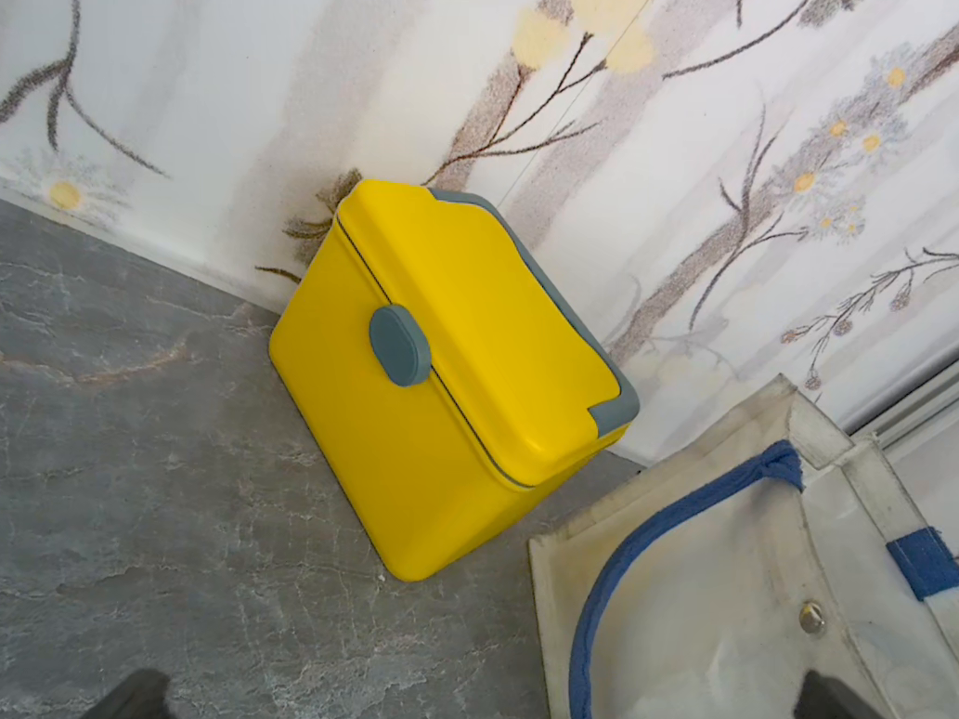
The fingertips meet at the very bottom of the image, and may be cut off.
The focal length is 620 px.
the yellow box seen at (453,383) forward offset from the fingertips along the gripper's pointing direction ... 24.2 cm
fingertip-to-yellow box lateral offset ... left 1.7 cm
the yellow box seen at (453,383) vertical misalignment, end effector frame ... down 8.7 cm
